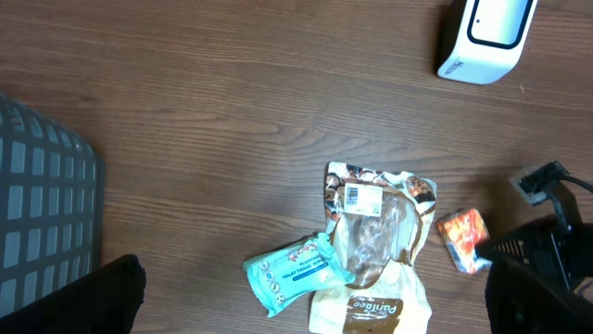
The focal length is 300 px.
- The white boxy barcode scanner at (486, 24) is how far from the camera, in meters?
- 0.38 meters
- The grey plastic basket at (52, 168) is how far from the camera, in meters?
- 0.28 meters
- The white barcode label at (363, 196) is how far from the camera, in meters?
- 0.40 meters
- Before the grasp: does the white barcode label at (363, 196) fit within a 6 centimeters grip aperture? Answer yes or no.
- yes
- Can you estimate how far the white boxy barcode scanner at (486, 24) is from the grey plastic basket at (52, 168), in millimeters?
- 519 millimeters
